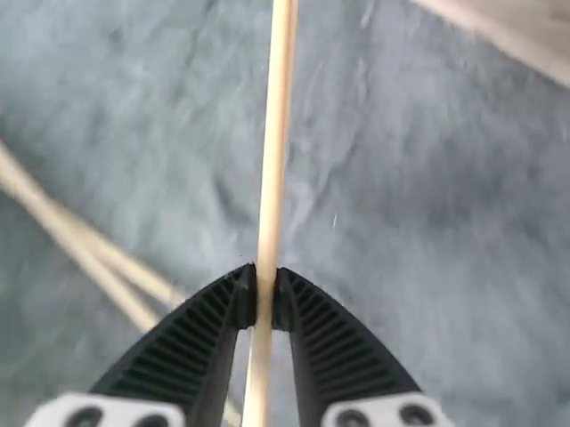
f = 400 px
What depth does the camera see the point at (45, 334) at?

Depth: 20.0cm.

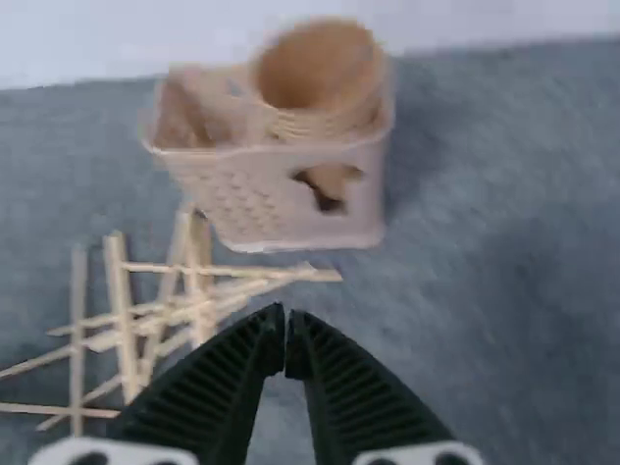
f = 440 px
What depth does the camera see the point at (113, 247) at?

Depth: 42.6cm.

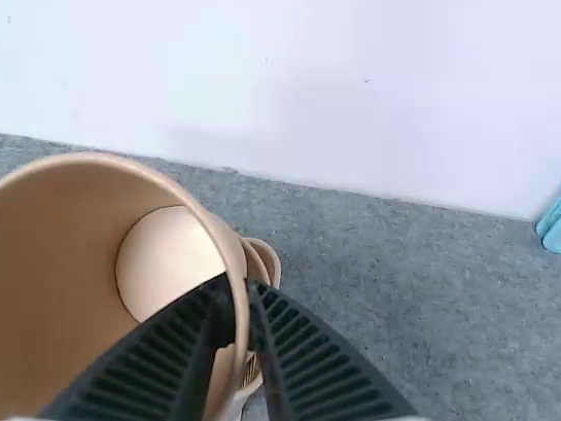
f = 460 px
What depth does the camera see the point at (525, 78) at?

Depth: 35.3cm.

